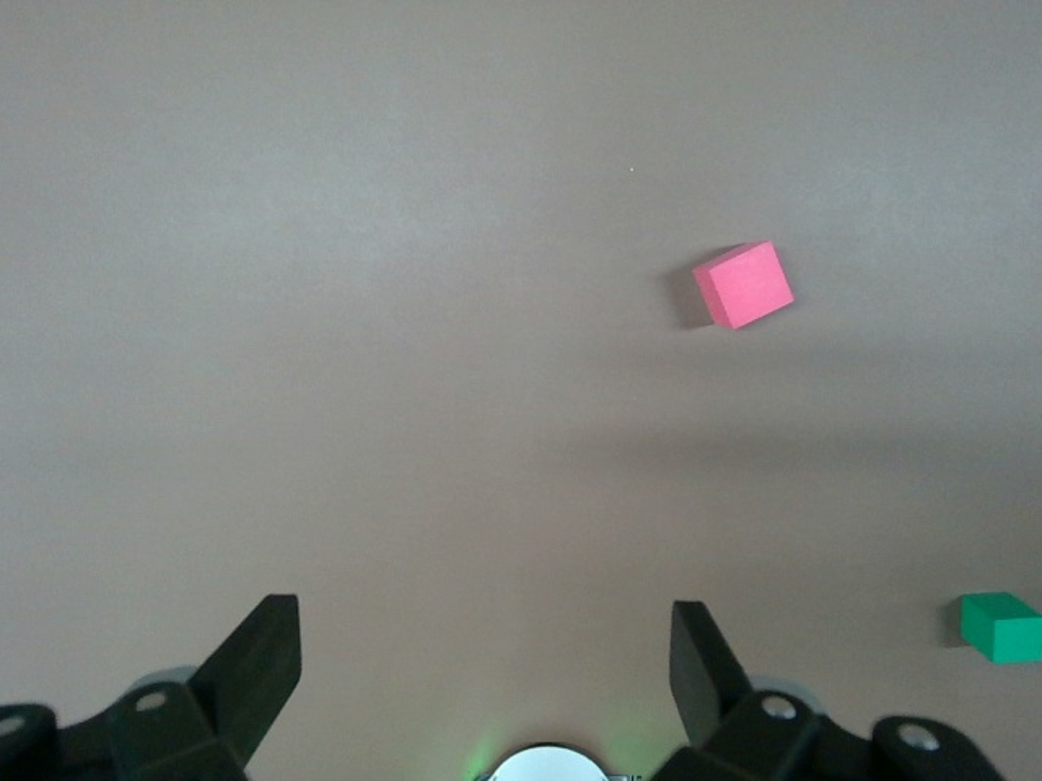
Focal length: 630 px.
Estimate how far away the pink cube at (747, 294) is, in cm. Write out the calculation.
Actual span ~ 6.4 cm
Edge pixels: (729, 253), (759, 318)
Span in pixels = sqrt((759 - 729)**2 + (318 - 253)**2) = 72 px
Depth = focal length * actual span / span in pixels = 630 * 6.4 / 72 = 56.0 cm
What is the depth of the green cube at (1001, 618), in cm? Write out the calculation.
Actual span ~ 7.2 cm
Edge pixels: (1001, 593), (1001, 663)
Span in pixels = 663 - 593 = 70 px
Depth = focal length * actual span / span in pixels = 630 * 7.2 / 70 = 64.8 cm
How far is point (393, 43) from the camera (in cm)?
57.9
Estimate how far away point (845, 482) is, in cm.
65.6
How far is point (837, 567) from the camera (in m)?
0.675
